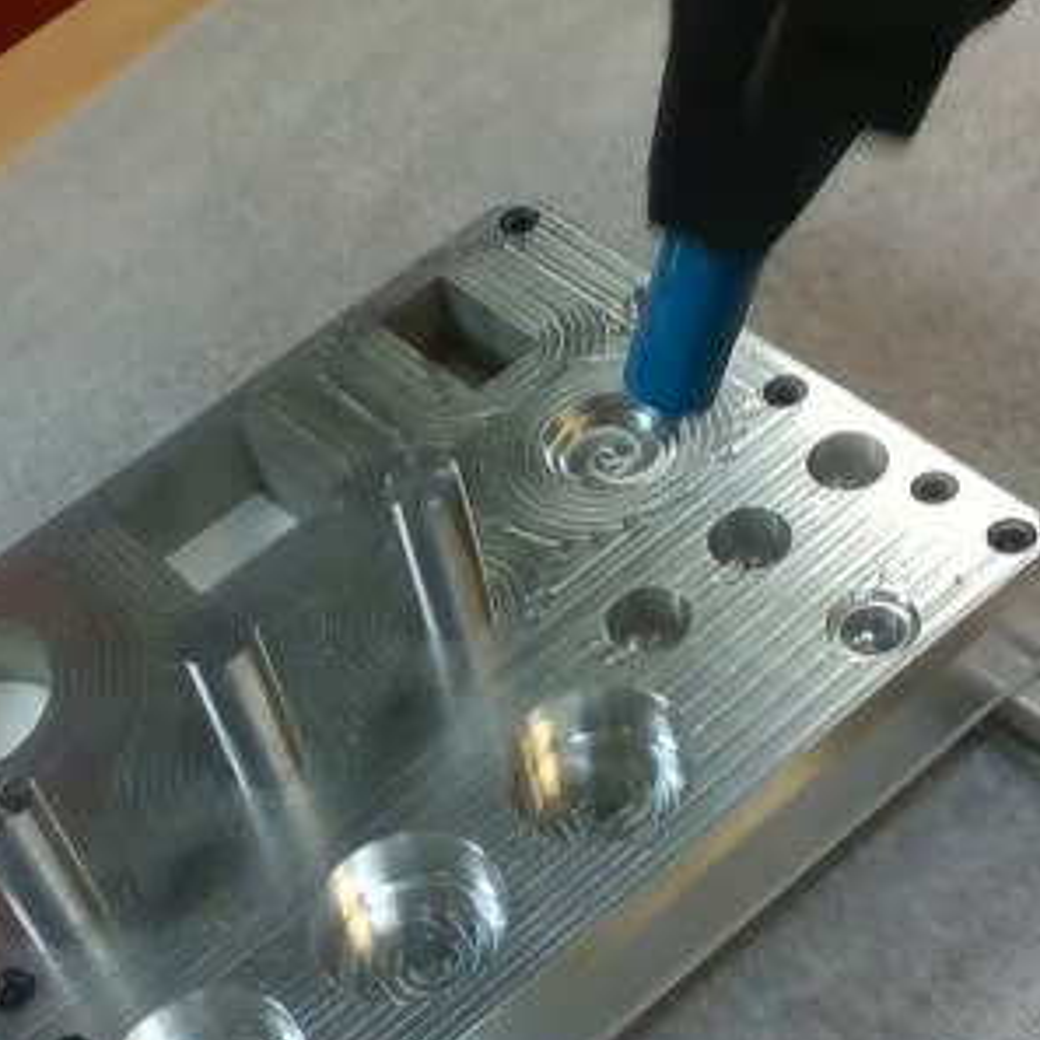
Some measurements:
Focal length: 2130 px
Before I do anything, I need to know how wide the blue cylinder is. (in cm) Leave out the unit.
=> 1.5
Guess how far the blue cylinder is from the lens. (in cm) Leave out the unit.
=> 33.3
